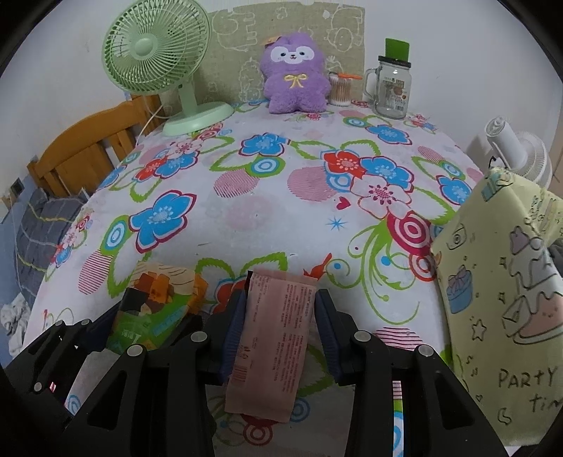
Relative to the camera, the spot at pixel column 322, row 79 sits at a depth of 350 mm.
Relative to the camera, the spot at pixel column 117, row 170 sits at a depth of 326 mm.
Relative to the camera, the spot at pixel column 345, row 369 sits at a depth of 64 mm.
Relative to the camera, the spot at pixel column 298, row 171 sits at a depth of 242 mm.
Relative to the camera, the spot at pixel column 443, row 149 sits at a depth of 285 mm.
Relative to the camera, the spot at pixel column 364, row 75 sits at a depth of 406 mm.
